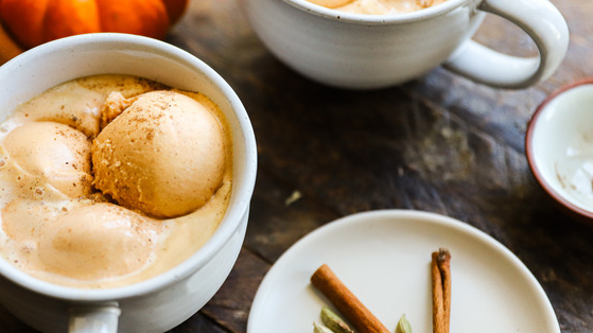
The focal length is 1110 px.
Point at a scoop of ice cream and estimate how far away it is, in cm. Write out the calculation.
Position in the image: (92, 243)
Endpoints: (12, 237), (158, 238)
Size in pixels = sqrt((158 - 12)^2 + (238 - 237)^2) = 146 px
Physical size: about 4.9 cm
Distance from the camera = focal length * physical size / size in pixels = 1110 * 4.9 / 146 = 37.3 cm
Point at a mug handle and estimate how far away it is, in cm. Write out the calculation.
Position in the image: (527, 21)
Endpoints: (475, 81), (551, 2)
Size in pixels = sqrt((551 - 475)^2 + (81 - 2)^2) = 110 px
Physical size: about 4.3 cm
Distance from the camera = focal length * physical size / size in pixels = 1110 * 4.3 / 110 = 43.4 cm
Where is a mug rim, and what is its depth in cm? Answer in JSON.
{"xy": [116, 292], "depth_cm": 35.0}
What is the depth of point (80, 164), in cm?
39.5
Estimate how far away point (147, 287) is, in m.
0.35
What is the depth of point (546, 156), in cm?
46.7
